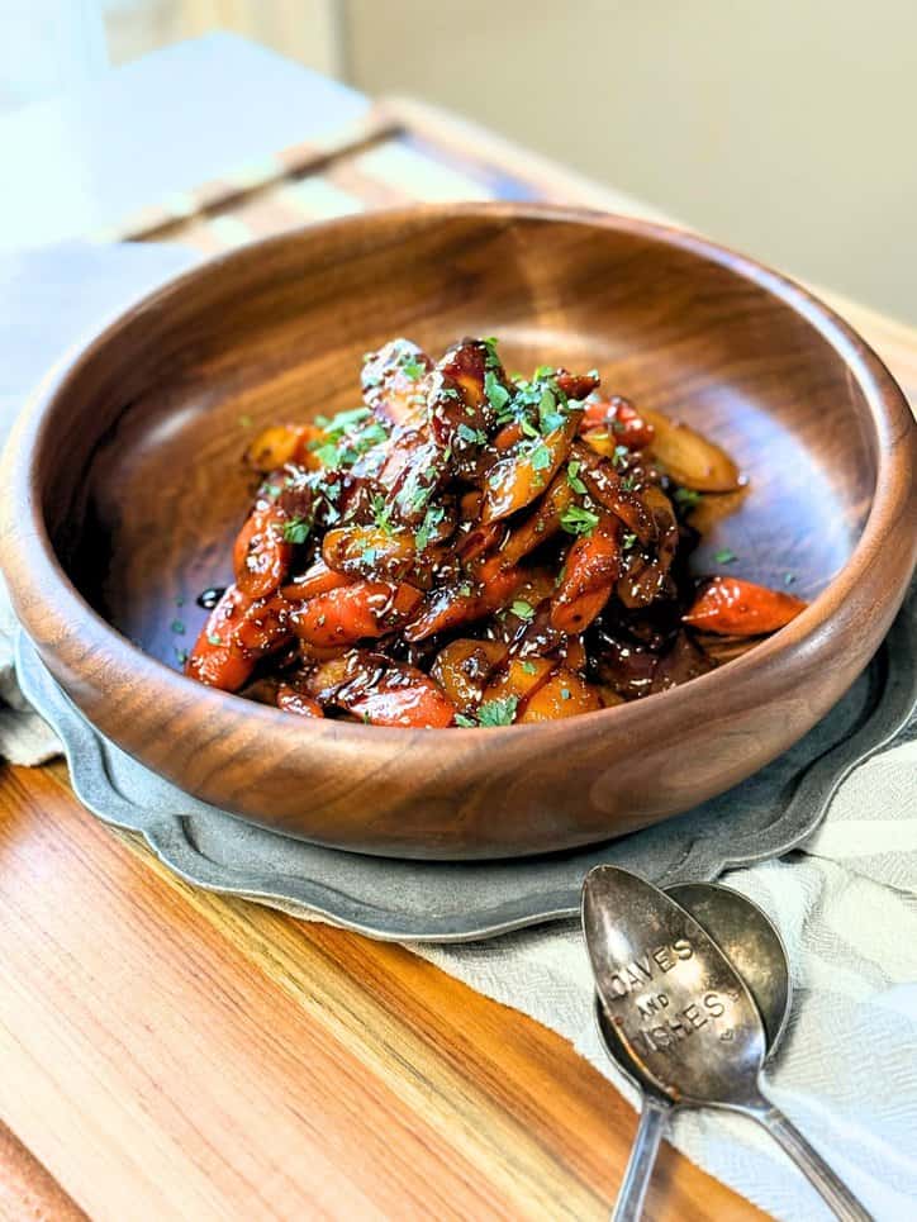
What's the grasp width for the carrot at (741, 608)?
18 mm
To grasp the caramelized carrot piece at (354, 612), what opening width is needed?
16 mm
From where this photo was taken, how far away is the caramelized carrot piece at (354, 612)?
631 mm
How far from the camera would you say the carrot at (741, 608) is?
660 mm
